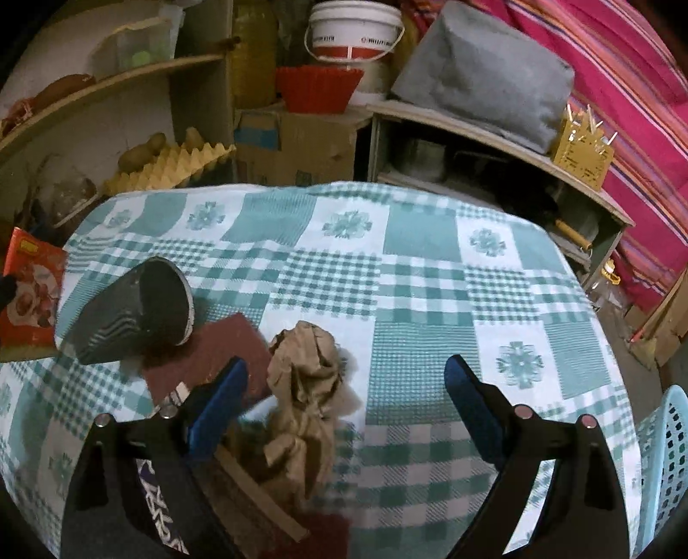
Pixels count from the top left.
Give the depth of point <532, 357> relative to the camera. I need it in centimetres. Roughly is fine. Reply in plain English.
Point <532, 357> appears at a camera distance of 17 cm.
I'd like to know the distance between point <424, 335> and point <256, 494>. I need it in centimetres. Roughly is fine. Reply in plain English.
distance from point <424, 335> to point <256, 494> is roughly 15 cm
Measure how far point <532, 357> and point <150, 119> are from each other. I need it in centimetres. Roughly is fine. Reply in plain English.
The vector from point <532, 357> to point <150, 119> has a length of 95 cm.
